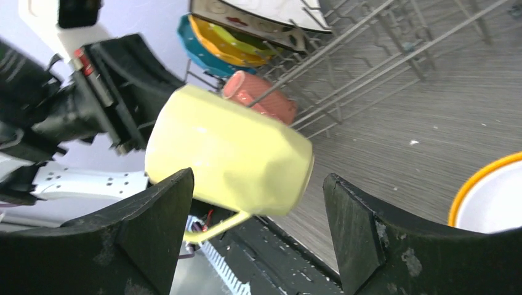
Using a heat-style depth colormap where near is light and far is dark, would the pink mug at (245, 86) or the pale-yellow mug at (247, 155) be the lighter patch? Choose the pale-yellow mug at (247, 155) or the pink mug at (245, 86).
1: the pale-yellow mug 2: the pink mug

1

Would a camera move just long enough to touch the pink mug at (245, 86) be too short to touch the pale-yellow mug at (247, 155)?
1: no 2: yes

1

